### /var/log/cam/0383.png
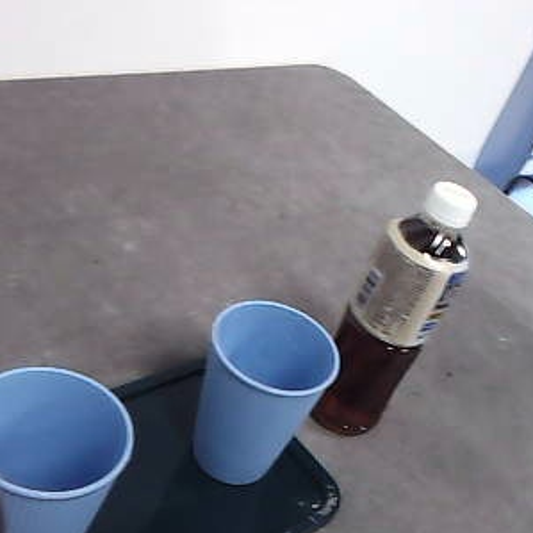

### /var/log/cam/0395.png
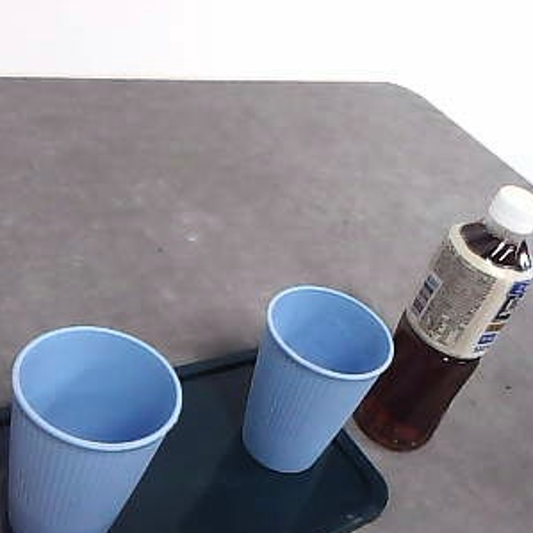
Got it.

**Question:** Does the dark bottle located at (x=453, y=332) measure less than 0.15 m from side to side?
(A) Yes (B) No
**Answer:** (A)

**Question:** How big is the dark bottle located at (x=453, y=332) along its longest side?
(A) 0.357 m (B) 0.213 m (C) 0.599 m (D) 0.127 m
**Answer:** (B)

